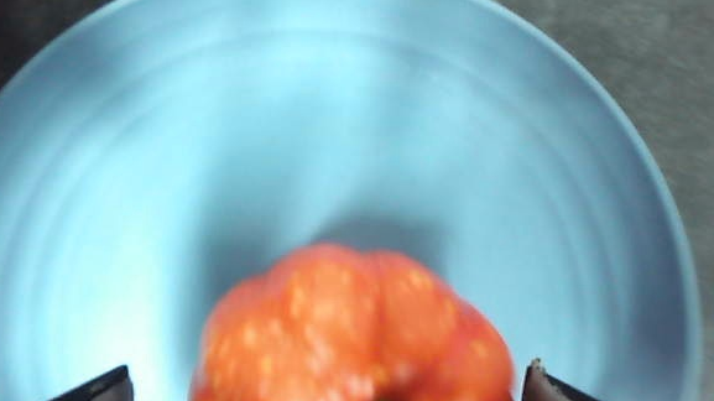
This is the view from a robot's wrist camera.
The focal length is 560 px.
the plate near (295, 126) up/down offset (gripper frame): 0.05 m up
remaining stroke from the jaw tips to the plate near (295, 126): 0.05 m
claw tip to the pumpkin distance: 0.02 m
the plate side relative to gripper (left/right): Left
